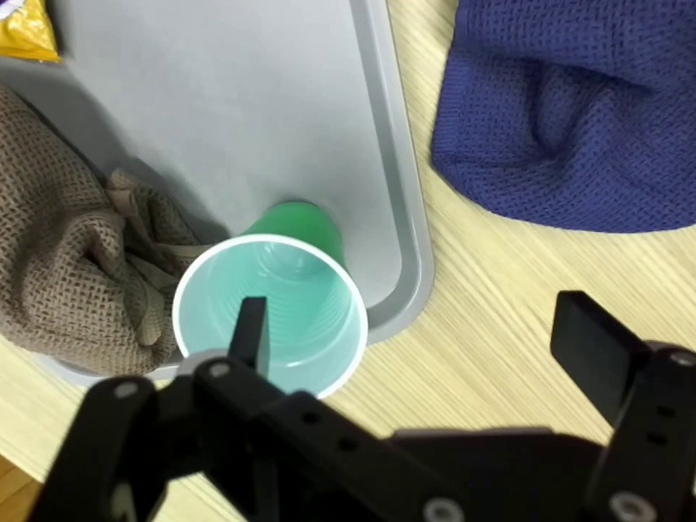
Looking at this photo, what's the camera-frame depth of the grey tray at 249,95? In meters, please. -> 0.323 m
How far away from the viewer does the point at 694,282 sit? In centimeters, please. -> 36.4 cm
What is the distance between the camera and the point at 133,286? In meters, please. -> 0.309 m
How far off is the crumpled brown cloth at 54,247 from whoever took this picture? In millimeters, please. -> 294 mm
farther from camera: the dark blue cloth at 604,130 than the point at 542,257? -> nope
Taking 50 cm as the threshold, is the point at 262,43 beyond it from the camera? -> nope
